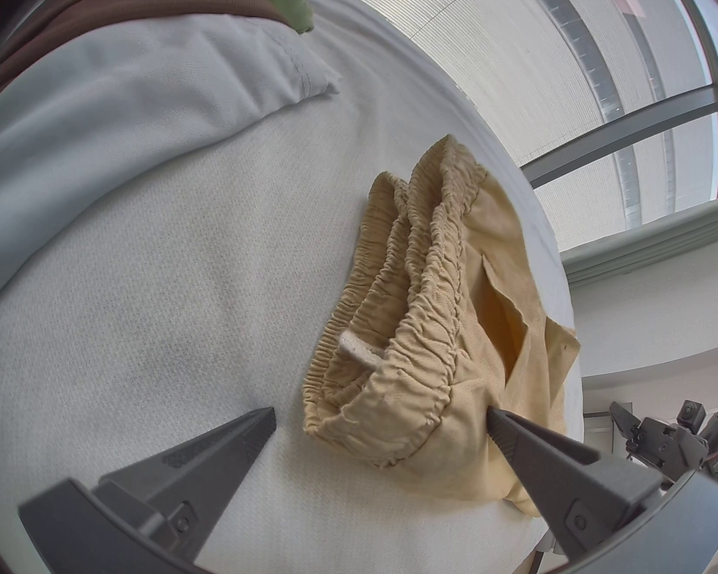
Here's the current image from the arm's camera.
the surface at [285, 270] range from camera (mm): 97
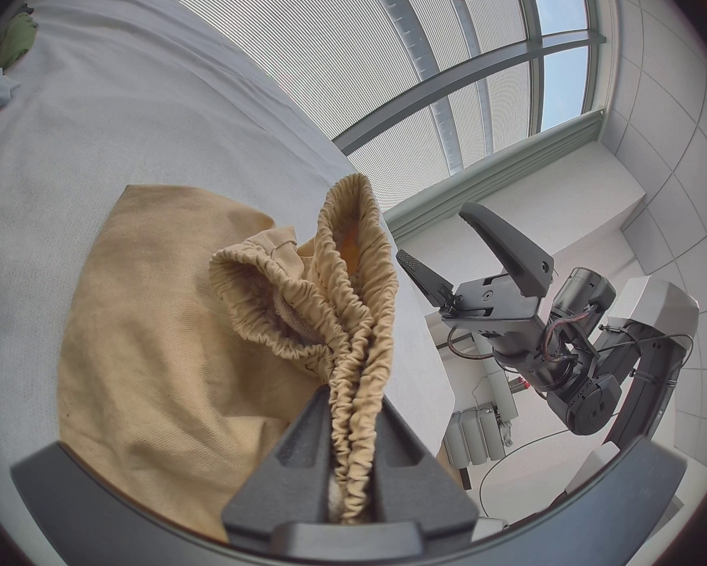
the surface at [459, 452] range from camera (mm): 1584
